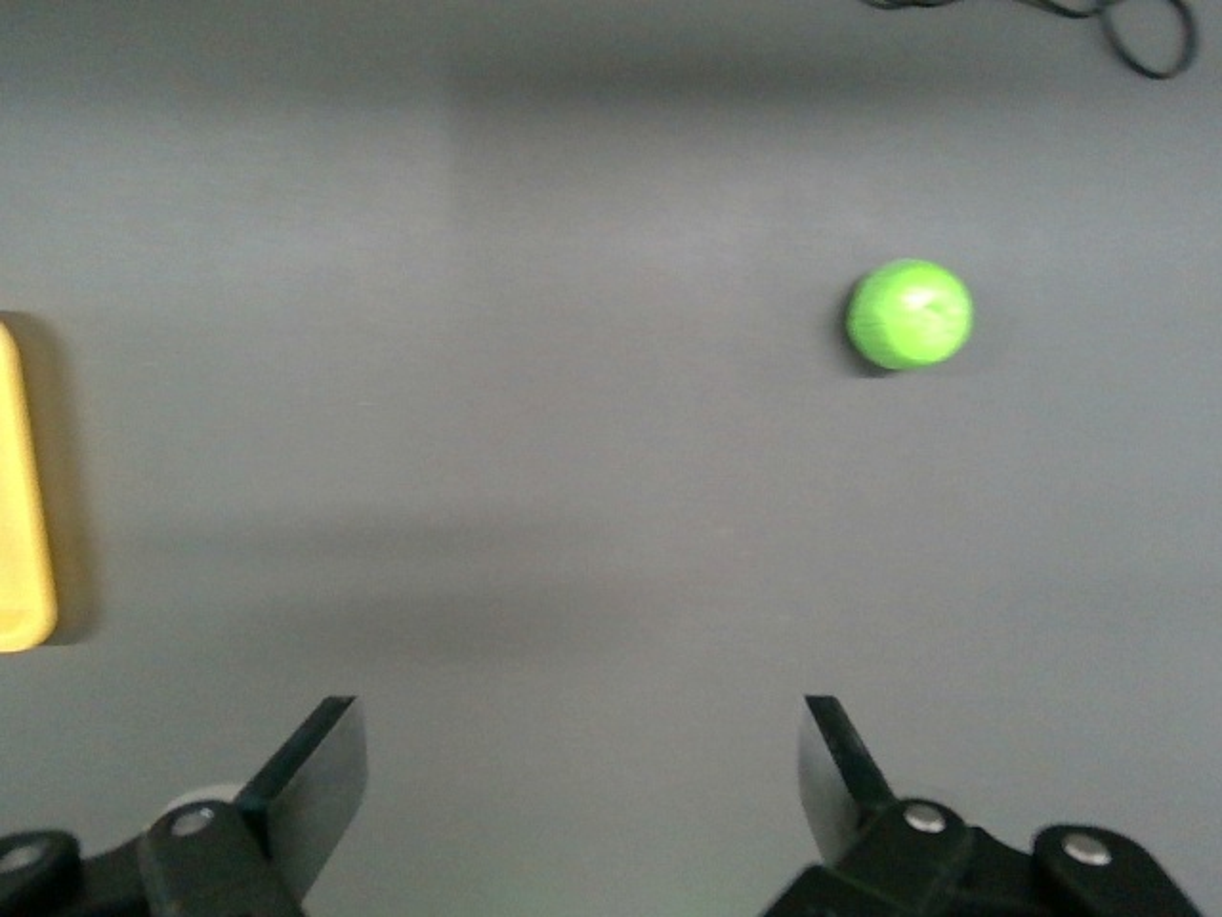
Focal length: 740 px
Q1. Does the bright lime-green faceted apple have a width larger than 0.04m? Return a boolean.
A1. true

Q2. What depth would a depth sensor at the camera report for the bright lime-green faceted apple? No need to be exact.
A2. 0.47m

